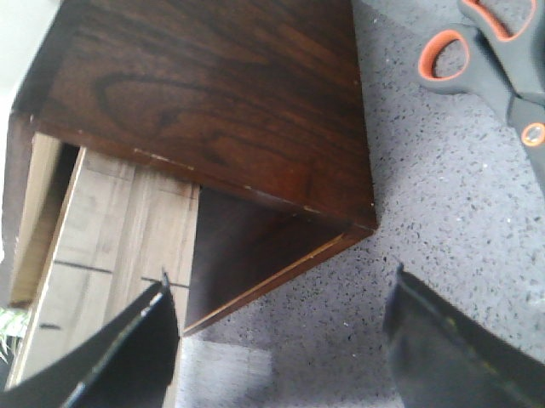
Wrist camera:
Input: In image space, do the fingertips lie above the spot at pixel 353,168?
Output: no
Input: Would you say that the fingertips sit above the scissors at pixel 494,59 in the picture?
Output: no
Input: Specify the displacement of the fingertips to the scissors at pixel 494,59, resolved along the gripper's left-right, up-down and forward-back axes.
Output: right: 113mm, up: 60mm, forward: 126mm
